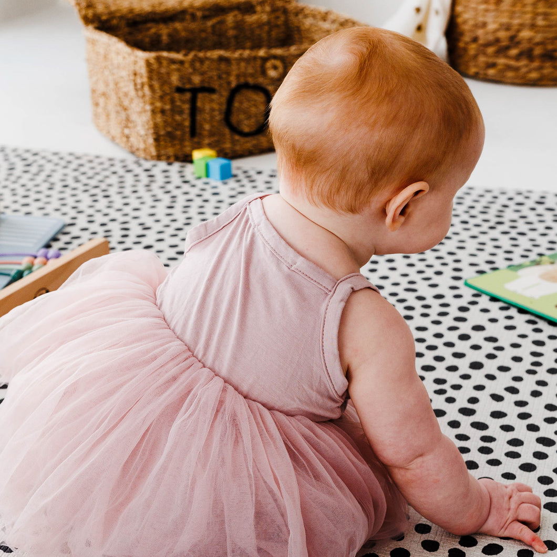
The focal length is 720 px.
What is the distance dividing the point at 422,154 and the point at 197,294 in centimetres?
24

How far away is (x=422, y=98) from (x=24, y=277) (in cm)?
72

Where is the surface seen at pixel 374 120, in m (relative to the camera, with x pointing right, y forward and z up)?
(0.08, 0.57, 0.13)

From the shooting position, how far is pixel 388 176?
595mm

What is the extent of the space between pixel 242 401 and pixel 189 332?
8cm

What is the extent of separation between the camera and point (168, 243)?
139 cm

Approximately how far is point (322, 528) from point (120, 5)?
5.92ft

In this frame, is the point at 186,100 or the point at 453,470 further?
the point at 186,100

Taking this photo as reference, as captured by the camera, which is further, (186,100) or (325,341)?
(186,100)

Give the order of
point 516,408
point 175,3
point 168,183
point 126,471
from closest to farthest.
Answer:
point 126,471 < point 516,408 < point 168,183 < point 175,3

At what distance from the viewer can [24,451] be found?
0.63 m

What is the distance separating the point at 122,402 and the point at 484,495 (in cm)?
36

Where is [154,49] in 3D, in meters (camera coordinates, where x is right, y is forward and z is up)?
(-0.37, 2.14, 0.68)

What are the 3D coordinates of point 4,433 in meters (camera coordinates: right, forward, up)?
(-0.26, 0.68, -0.15)

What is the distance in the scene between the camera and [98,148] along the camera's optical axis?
1.93 m

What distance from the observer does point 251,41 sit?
2.29 metres

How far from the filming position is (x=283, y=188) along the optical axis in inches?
26.2

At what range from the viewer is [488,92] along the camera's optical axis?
8.14ft

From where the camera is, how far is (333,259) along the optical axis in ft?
2.11

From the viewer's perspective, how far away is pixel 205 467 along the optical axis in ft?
2.00

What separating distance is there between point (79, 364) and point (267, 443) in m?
0.19

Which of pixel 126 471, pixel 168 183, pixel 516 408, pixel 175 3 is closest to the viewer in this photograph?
pixel 126 471
